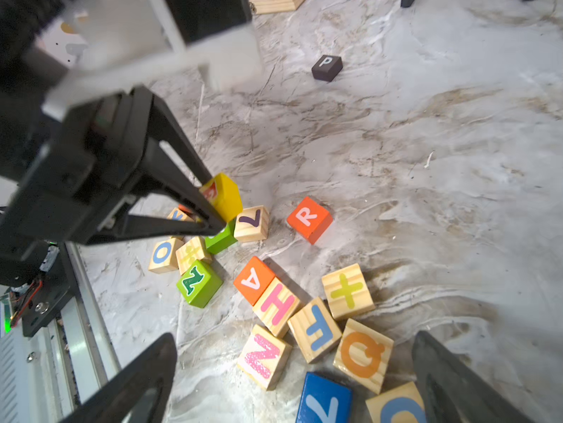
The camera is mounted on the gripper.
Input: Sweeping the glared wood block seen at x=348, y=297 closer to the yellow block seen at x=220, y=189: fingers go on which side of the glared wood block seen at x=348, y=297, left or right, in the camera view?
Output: right
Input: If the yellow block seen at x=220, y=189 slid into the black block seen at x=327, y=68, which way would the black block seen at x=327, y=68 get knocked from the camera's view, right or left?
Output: right
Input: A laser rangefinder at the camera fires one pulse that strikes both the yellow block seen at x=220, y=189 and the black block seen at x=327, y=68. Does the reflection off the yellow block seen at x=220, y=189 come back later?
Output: no
